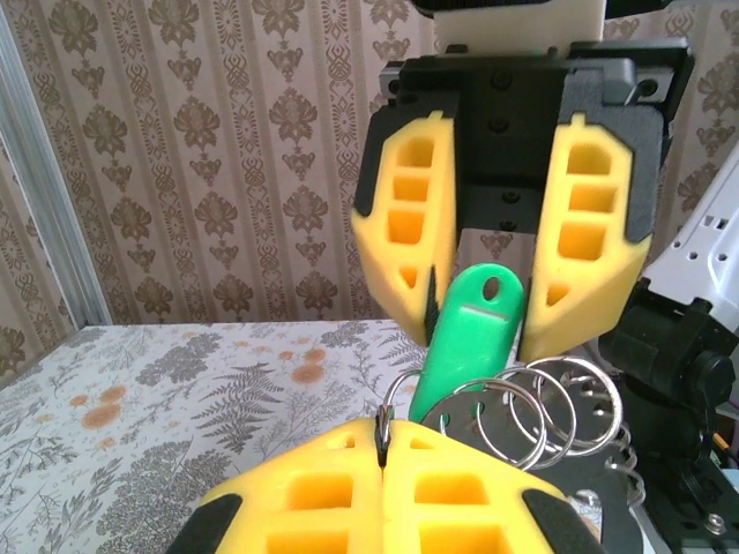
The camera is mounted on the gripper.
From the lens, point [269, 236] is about 696 millimeters away.
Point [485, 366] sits 106 millimeters from the camera.
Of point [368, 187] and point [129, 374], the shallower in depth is point [368, 187].
